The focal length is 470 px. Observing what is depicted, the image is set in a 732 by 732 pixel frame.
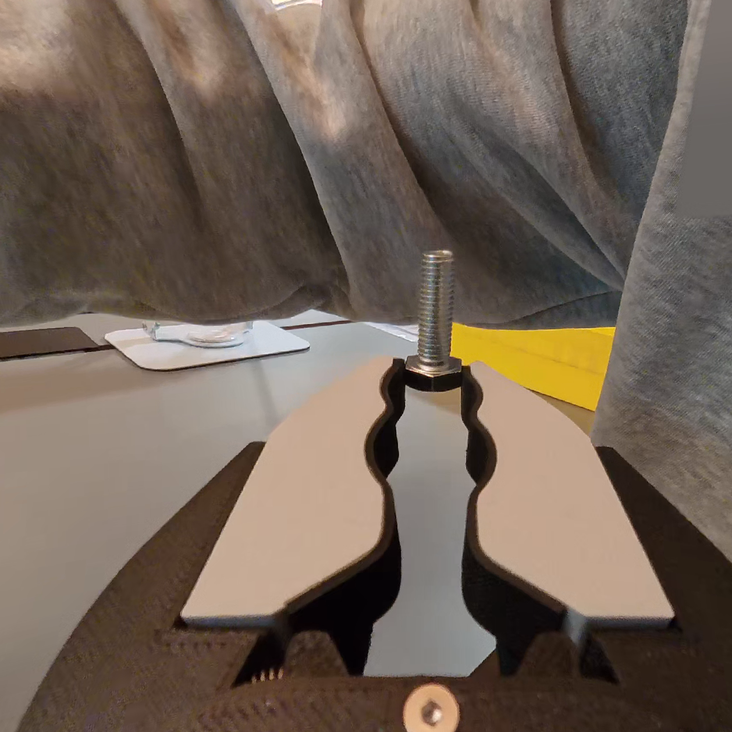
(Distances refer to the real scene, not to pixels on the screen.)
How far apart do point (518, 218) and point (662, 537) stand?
17.0 cm

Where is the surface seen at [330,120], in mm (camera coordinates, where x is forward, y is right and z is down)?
(185, -10, -90)

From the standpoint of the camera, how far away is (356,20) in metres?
0.178

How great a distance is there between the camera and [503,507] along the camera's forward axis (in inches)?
2.98

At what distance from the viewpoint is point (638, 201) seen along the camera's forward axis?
171 mm

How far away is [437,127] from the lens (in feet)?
0.573

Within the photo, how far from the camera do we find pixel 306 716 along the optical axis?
1.94 inches

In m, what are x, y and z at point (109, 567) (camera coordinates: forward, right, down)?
(0.295, -0.144, 0.119)

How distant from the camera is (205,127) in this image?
0.664 feet

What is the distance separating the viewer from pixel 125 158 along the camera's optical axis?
19.7cm

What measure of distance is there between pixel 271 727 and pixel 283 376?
1.825 feet

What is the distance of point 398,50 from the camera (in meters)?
0.165

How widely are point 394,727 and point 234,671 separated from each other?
2.2cm

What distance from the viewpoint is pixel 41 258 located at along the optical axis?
0.659 feet

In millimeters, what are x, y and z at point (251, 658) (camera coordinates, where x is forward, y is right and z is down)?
(60, -14, 37)
